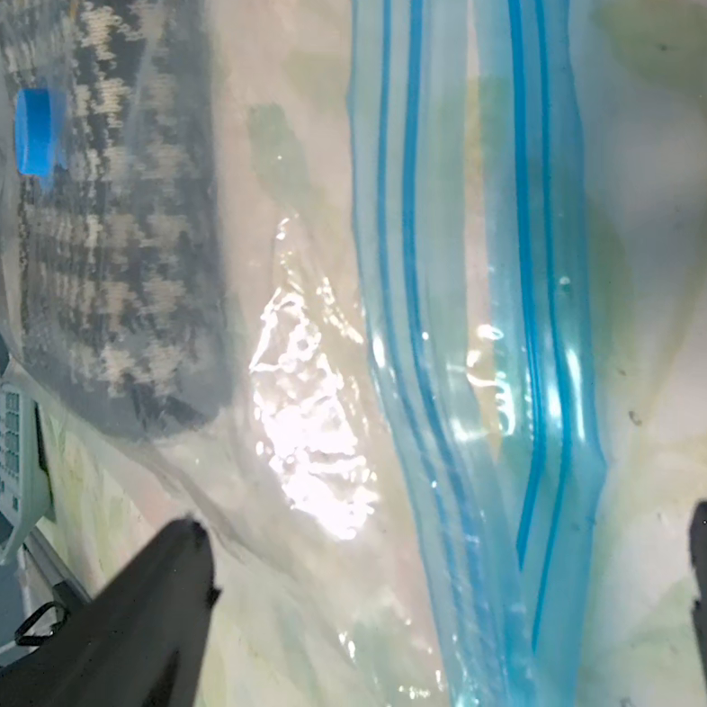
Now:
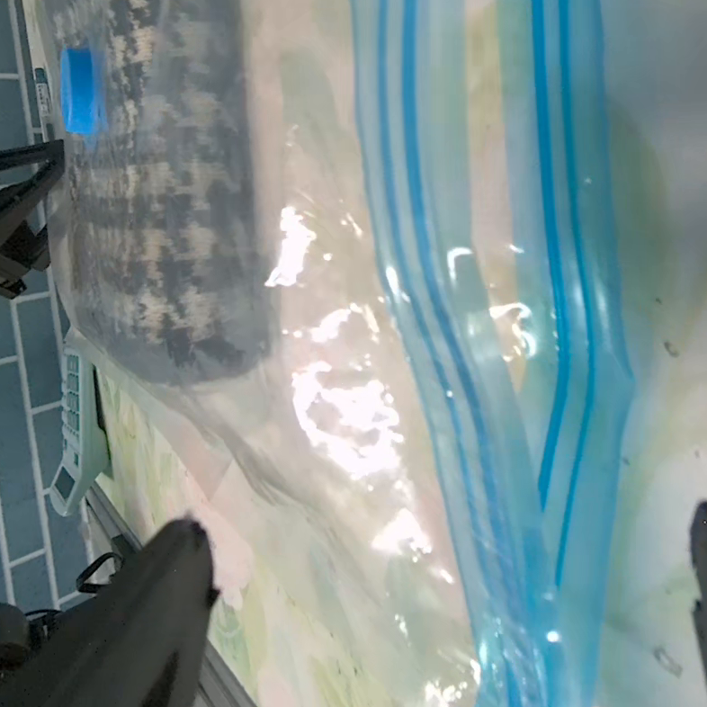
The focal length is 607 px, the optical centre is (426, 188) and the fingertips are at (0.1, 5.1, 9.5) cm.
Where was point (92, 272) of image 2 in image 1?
[42, 313]
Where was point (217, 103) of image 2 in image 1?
[183, 155]
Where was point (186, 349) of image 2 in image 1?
[148, 404]
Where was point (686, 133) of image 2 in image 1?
[649, 222]
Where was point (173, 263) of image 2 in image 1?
[136, 316]
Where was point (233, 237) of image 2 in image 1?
[197, 289]
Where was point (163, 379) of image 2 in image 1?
[123, 433]
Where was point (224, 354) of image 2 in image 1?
[188, 411]
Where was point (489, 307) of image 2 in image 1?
[468, 373]
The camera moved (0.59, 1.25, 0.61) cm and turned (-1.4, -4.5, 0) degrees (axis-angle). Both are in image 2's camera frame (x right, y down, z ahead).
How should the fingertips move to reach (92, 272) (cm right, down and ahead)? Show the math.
Same point in image 1: (42, 313)
Lens distortion: small, but non-square pixels can throw off triangulation
Estimated depth ≈ 30.3 cm
Right of the camera ≈ -16.7 cm
Down from the camera ≈ 3.9 cm
From the fingertips = (right, down, depth) - fingertips = (-16.7, 3.9, 30.3) - (0.1, 5.1, 9.5) = (-16.8, -1.2, 20.8) cm
Between the fingers? no
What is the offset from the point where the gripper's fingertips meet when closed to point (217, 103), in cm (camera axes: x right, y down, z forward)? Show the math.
Same point in image 1: (183, 155)
Lens distortion: small, but non-square pixels can throw off triangulation
Estimated depth ≈ 23.0 cm
Right of the camera ≈ -7.9 cm
Down from the camera ≈ -3.0 cm
From the fingertips = (right, down, depth) - fingertips = (-7.9, -3.0, 23.0) - (0.1, 5.1, 9.5) = (-8.0, -8.1, 13.5) cm
Between the fingers? no
